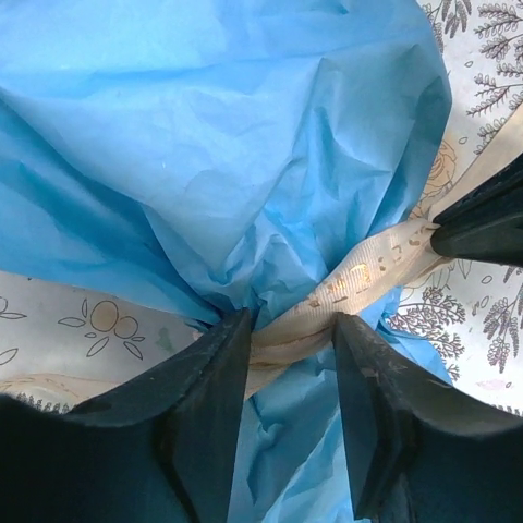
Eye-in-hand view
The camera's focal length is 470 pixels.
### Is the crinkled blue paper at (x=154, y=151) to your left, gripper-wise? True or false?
true

